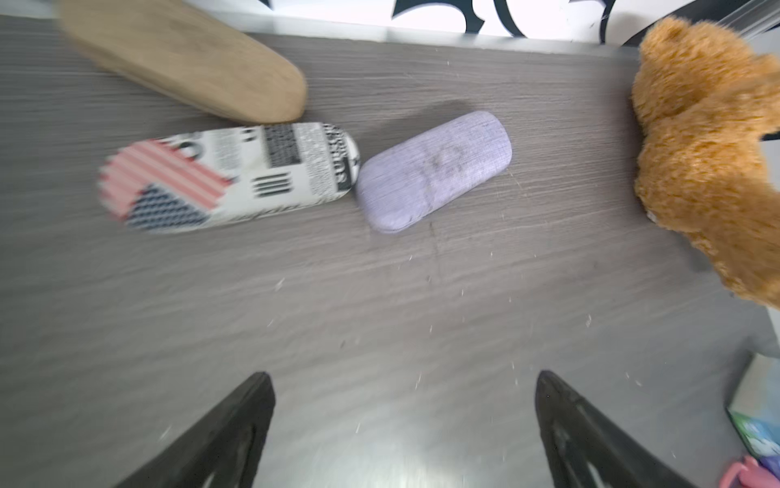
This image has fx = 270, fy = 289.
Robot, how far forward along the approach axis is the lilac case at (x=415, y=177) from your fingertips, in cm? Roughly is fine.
I'd say 15 cm.
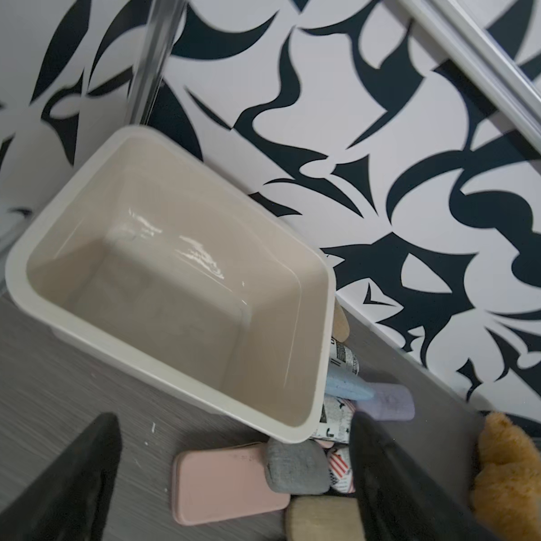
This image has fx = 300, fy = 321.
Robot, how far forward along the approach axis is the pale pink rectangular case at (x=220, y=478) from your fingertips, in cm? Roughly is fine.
I'd say 16 cm.
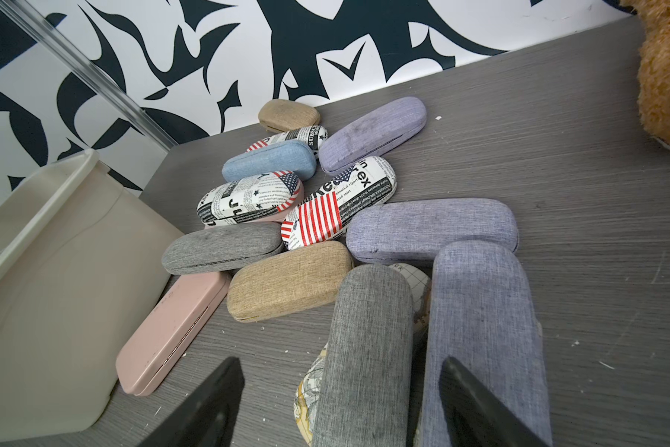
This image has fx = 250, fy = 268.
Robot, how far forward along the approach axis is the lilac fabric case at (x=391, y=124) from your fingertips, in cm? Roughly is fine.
I'd say 29 cm.
